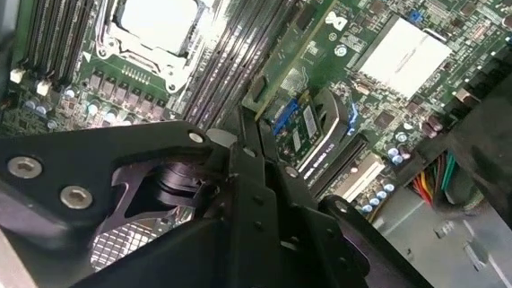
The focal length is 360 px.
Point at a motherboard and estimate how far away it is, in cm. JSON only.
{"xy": [353, 39], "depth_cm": 23.9}
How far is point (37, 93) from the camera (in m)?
0.281
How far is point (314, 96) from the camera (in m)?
0.263
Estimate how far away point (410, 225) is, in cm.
27.6
